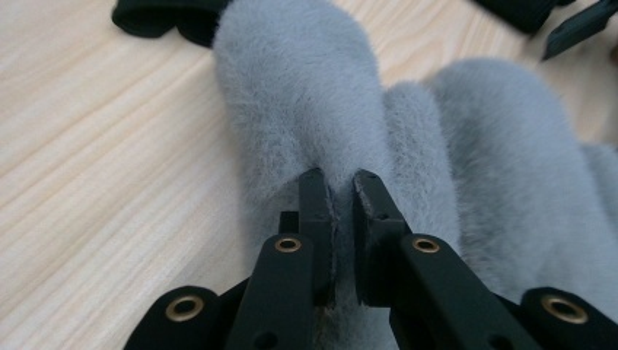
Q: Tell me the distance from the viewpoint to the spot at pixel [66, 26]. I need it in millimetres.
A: 189mm
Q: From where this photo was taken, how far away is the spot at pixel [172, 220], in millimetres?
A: 147mm
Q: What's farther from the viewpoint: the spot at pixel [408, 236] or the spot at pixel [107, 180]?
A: the spot at pixel [107, 180]
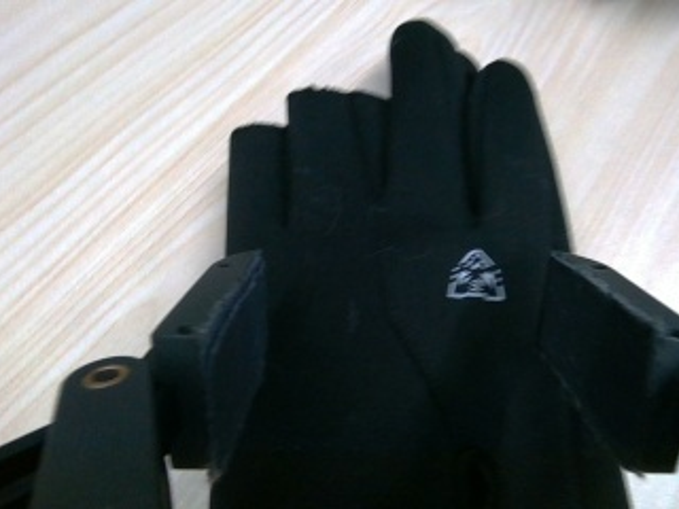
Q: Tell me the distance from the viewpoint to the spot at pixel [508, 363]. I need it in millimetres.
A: 121mm
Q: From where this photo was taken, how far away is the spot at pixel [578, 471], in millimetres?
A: 105mm
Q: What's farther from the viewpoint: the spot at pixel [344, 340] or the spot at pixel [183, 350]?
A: the spot at pixel [344, 340]
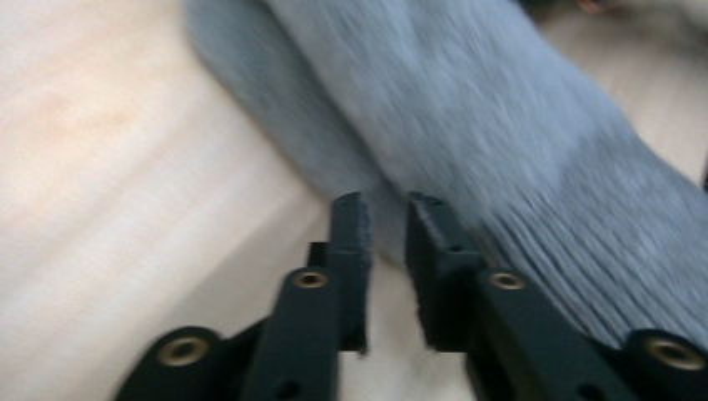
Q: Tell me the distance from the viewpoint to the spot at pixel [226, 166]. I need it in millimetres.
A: 151mm
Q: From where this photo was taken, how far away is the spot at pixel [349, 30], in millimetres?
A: 125mm
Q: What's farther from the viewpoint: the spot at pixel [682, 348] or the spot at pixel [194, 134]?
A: the spot at pixel [194, 134]
